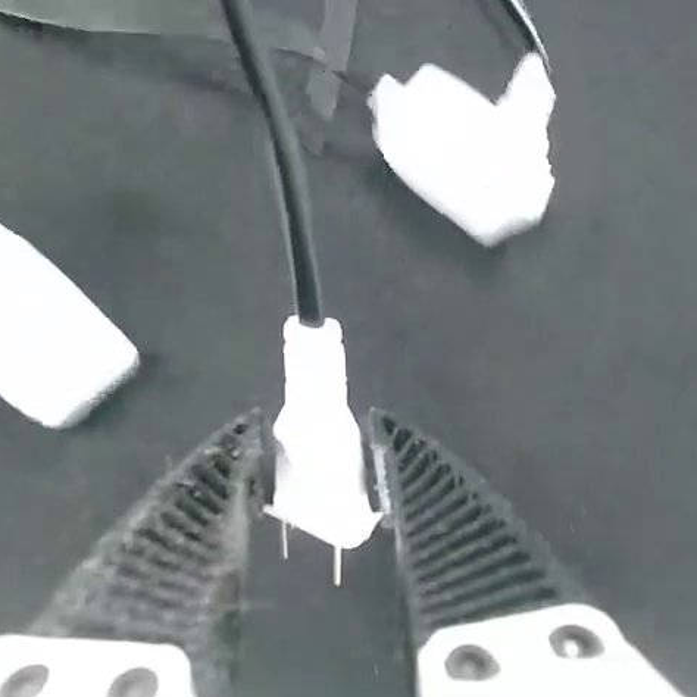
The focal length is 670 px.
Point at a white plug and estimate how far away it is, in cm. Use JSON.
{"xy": [471, 153], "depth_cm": 21.9}
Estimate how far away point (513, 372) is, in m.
0.227
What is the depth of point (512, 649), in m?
0.075
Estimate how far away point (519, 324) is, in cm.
23.1
